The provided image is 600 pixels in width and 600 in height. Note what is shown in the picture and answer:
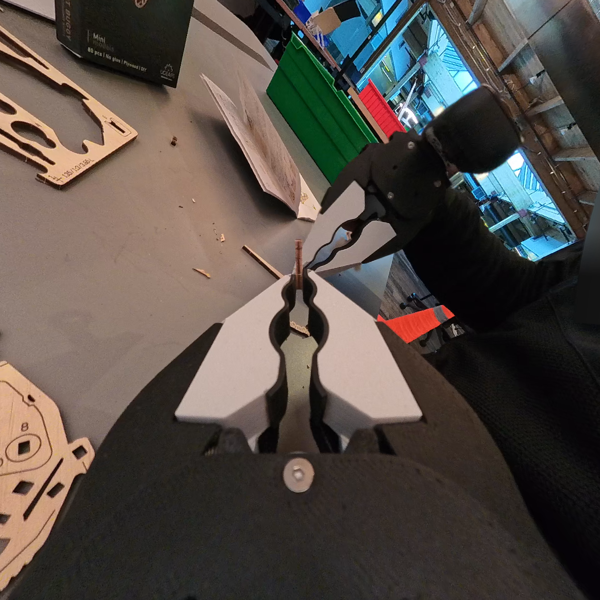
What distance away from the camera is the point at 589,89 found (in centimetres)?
278.0

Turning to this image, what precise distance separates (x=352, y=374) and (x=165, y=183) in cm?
20.4

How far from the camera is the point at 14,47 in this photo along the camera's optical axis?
6.24 inches

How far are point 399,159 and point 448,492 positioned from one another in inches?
9.30

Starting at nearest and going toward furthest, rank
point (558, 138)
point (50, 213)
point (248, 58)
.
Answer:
point (50, 213) → point (248, 58) → point (558, 138)

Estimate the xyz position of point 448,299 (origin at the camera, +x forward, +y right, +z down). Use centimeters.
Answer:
(36.5, 21.6, -0.1)

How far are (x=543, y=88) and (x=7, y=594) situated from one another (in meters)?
7.404

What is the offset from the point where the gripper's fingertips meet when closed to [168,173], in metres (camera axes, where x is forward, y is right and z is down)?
(0.051, -0.106, -0.086)

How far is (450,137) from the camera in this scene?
0.152 meters

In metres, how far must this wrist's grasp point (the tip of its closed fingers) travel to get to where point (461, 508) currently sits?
0.122

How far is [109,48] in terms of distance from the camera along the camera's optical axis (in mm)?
197

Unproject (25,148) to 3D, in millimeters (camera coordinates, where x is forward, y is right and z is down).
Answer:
(135, -147, -81)

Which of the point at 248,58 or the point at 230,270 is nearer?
the point at 230,270

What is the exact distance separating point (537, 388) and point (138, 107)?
396mm

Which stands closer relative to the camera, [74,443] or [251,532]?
[251,532]

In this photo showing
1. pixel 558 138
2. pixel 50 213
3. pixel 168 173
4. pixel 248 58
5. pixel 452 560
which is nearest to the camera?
pixel 452 560

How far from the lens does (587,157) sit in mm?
4215

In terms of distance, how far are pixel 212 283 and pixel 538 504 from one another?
0.244 m

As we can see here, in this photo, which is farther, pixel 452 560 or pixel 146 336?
pixel 146 336

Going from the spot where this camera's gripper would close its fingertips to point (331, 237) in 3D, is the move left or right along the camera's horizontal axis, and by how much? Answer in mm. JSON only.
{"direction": "right", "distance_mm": 29}

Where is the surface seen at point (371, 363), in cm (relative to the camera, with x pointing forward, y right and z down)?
(7.8, 2.2, 2.0)

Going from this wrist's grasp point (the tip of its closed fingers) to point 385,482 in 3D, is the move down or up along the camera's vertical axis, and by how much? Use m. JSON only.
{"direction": "down", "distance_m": 0.050}

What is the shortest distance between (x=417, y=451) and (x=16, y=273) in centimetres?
16.3

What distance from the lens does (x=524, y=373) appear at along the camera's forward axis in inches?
8.09

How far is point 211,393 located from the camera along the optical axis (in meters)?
0.069

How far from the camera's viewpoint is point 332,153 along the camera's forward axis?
19.33 inches

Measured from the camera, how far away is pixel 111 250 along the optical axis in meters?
0.141
